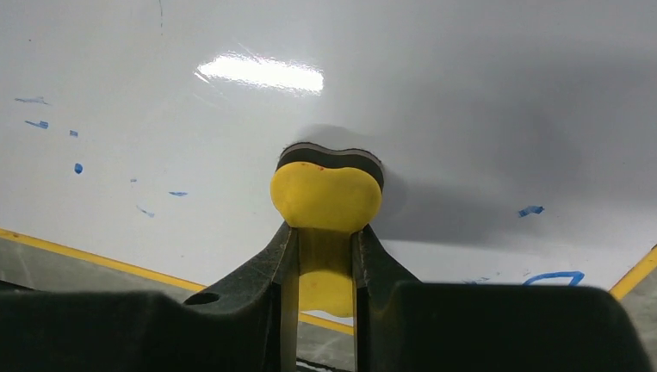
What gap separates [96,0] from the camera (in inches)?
4.66

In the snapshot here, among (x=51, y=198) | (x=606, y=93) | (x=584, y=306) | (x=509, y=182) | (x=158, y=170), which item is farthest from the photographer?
(x=51, y=198)

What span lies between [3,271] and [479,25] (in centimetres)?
27.7

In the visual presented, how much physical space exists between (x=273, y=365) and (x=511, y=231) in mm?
101

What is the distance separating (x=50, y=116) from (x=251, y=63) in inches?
3.48

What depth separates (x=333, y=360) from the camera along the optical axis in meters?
0.22

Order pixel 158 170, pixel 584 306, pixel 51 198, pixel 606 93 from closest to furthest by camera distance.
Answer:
1. pixel 584 306
2. pixel 606 93
3. pixel 158 170
4. pixel 51 198

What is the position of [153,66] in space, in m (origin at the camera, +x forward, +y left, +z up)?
(0.128, 0.059, 0.040)

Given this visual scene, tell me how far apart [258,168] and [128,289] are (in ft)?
0.41

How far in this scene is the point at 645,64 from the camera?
9.9cm

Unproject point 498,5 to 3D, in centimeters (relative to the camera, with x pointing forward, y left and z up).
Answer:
(9.8, -4.6, 4.9)

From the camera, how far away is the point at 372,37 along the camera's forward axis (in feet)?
0.36

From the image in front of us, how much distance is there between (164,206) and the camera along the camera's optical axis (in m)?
0.17

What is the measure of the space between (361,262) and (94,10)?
0.11 m

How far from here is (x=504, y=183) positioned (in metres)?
0.13

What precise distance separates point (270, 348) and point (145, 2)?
107mm

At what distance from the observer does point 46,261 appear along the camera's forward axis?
210 millimetres

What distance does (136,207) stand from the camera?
0.17 meters

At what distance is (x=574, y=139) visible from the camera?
115 mm

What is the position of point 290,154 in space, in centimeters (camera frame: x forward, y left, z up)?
(12.8, 1.3, 1.1)

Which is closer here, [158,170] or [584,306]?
[584,306]

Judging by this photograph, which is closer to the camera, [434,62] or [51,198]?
[434,62]

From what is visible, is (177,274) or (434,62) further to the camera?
(177,274)
